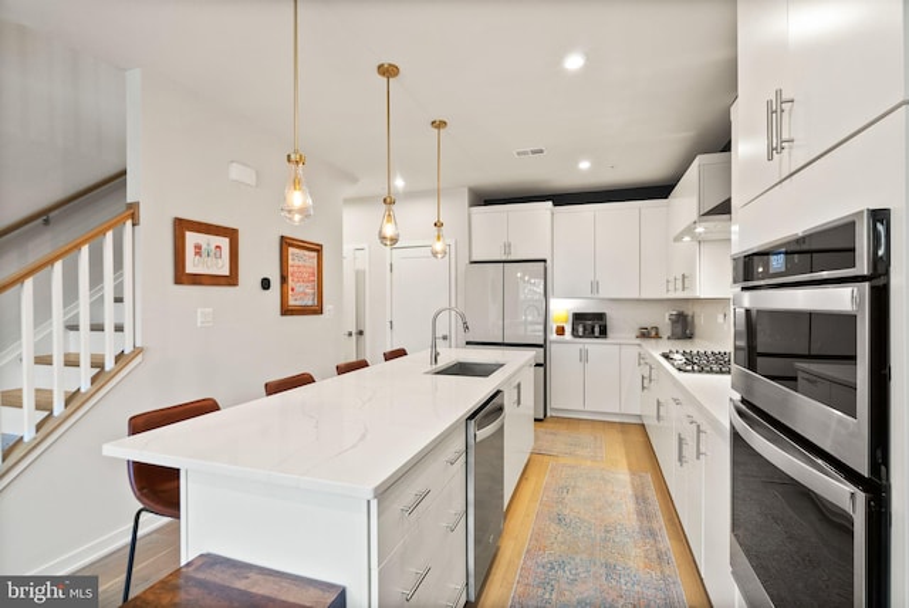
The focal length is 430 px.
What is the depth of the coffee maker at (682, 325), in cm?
455.9
